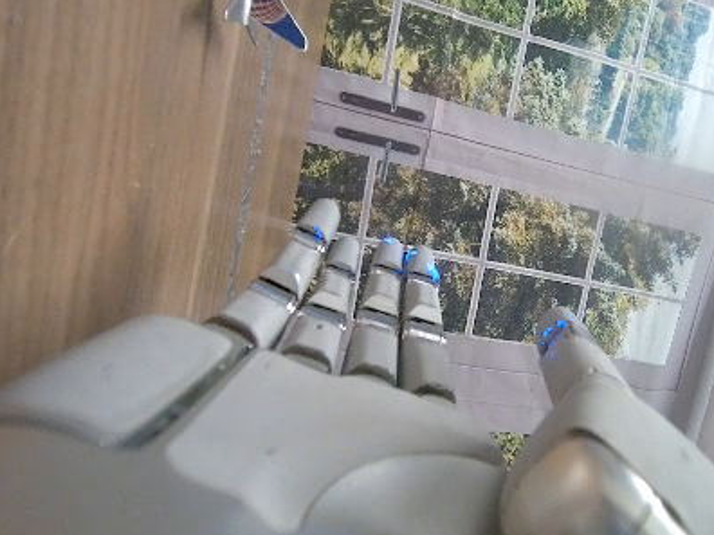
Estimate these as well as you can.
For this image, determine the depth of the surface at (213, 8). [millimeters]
The surface at (213, 8) sits 229 mm from the camera.

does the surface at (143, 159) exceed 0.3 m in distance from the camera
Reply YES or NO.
NO

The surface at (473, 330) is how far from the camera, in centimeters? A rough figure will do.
From the viewpoint of this photo, the surface at (473, 330) is 63 cm away.

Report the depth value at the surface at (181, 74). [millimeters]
In this image, the depth of the surface at (181, 74) is roughly 210 mm.

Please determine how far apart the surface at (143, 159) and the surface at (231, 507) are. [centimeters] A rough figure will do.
The actual distance between the surface at (143, 159) and the surface at (231, 507) is close to 17 cm.

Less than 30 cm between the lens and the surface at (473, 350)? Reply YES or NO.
NO

